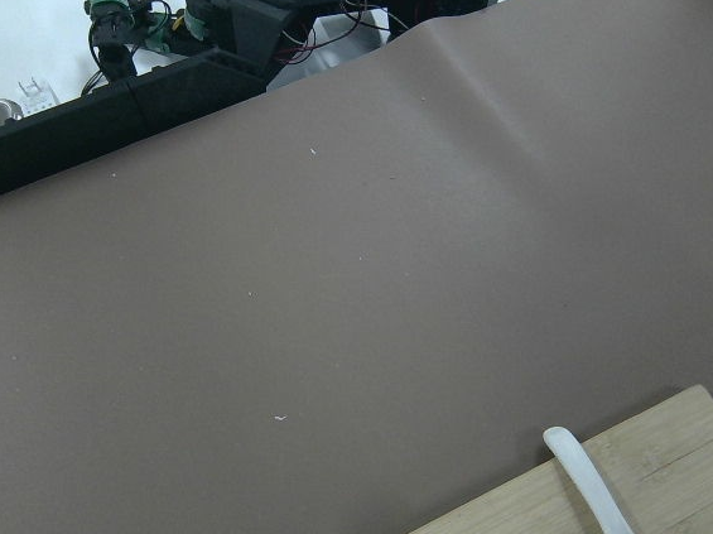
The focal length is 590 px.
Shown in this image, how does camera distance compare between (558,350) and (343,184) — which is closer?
(558,350)

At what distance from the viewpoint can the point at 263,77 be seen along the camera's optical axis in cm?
51.9

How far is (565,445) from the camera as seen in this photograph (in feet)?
1.20

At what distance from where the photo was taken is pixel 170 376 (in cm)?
40.5

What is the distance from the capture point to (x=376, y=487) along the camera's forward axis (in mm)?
374

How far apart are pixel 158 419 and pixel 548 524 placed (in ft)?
0.84

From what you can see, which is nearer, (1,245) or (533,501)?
(533,501)

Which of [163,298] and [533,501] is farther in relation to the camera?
[163,298]

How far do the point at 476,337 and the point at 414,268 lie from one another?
69 mm

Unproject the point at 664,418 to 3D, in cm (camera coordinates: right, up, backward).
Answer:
(20.0, -9.8, -37.8)

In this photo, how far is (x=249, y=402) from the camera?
1.306 feet

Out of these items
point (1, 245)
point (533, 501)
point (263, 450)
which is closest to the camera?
point (533, 501)

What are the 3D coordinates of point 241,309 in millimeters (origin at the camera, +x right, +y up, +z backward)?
(-84, -31, -427)

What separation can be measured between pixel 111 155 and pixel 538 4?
16.50 inches

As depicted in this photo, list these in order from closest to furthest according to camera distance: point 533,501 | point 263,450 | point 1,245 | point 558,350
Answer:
point 533,501, point 263,450, point 558,350, point 1,245

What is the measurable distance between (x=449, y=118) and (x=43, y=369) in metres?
0.37

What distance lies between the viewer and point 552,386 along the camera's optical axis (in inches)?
15.91

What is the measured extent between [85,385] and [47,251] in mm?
114

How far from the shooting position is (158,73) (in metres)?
0.46

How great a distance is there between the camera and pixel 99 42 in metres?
0.56

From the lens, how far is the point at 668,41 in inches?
21.66

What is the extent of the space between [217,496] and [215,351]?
0.318ft

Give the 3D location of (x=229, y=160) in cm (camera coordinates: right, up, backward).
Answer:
(-10.5, 8.7, -48.5)
